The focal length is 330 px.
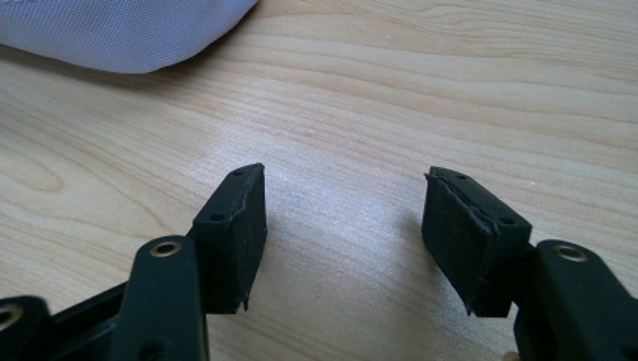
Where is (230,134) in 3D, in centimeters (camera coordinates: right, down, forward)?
(-3.4, -1.8, 12.7)

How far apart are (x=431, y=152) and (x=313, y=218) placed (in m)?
0.05

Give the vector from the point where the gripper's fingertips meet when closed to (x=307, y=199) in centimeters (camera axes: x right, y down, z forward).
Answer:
(-1.3, 0.0, 0.1)

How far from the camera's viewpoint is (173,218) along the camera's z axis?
0.359 feet

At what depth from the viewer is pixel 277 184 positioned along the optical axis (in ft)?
0.38

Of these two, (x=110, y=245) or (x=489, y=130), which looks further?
(x=489, y=130)

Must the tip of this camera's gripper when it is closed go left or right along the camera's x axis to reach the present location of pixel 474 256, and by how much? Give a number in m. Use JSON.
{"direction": "right", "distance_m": 0.024}

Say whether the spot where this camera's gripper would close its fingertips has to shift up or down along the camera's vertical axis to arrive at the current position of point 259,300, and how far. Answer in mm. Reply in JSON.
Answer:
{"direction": "down", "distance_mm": 29}

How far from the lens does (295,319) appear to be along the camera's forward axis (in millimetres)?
94

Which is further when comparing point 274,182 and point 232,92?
point 232,92

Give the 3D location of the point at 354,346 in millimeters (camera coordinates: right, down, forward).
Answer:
(10, 46, 91)

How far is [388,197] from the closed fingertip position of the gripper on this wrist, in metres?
0.02

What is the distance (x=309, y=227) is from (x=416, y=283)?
0.04 meters

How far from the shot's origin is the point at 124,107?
0.438 ft

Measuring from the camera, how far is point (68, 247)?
104 mm

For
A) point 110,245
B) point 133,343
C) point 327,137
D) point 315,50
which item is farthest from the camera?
point 315,50

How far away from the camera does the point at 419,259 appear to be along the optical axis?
0.339 ft

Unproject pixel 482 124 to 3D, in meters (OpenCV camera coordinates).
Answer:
(0.066, -0.022, 0.130)

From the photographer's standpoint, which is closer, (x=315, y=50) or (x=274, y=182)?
(x=274, y=182)

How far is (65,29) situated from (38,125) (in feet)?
0.14

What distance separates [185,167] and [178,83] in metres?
0.04

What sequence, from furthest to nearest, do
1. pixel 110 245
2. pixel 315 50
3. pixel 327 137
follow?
1. pixel 315 50
2. pixel 327 137
3. pixel 110 245

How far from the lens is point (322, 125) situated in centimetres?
12.9

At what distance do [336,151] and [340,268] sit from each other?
0.145 ft

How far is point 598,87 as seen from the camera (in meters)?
0.14

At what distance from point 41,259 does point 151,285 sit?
76mm

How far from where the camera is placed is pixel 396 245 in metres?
0.10
